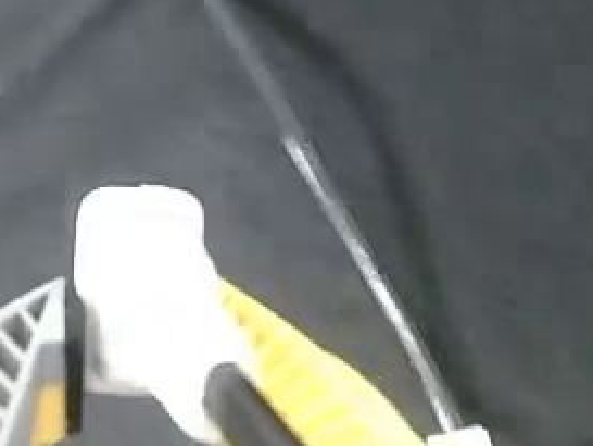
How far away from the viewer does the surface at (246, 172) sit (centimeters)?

~24.2 cm

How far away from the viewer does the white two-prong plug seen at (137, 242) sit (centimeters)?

~12.7 cm

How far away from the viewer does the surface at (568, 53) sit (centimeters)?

~22.6 cm

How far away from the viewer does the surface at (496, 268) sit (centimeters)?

~22.7 cm

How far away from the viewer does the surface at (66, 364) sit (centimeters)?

~12.2 cm

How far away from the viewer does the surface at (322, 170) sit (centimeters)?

~23.7 cm

